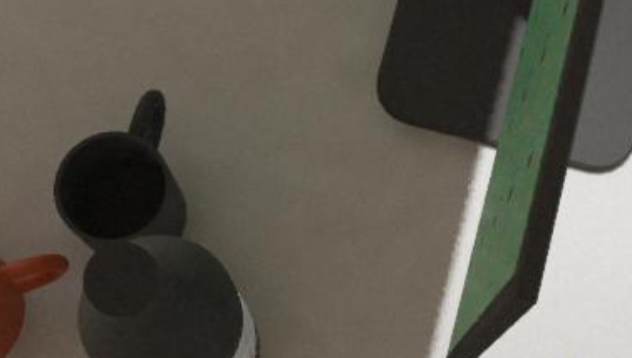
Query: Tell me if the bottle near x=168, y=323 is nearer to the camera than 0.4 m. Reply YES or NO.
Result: NO
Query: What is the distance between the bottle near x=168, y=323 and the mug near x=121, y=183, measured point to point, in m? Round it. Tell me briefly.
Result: The distance separating the bottle near x=168, y=323 and the mug near x=121, y=183 is roughly 0.27 m.
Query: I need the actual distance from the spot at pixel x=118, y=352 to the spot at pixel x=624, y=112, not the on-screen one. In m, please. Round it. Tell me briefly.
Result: Between the spot at pixel x=118, y=352 and the spot at pixel x=624, y=112, the distance is 0.39 m.
